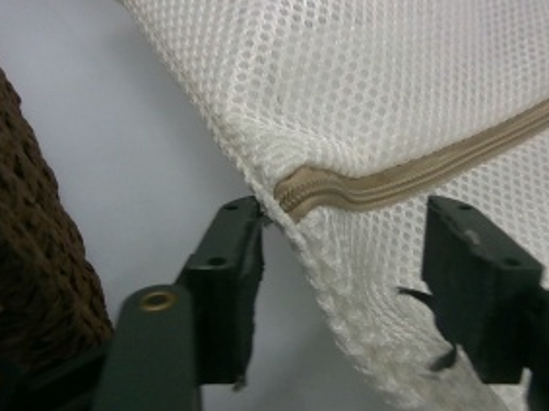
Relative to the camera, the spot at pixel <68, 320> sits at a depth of 8.4 centimeters.
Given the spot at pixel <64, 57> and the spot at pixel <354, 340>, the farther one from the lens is the spot at pixel <64, 57>.
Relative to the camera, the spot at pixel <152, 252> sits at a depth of 16.0 centimeters.
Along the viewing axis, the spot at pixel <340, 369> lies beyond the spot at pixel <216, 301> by 6.3 centimeters.
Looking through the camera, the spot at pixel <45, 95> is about 21.0 centimeters away.
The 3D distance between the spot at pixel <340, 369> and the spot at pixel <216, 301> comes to 7.9 centimeters.
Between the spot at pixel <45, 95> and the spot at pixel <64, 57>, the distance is 3.4 centimeters.
